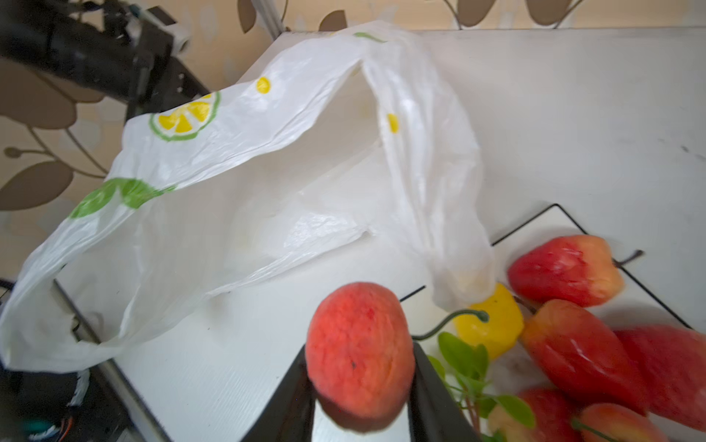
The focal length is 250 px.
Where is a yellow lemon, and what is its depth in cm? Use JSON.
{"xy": [496, 333], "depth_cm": 18.3}
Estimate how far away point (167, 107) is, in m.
0.274
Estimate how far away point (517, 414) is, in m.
0.153
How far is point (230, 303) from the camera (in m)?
0.317
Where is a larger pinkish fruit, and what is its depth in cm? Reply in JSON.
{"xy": [359, 352], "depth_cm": 7.3}
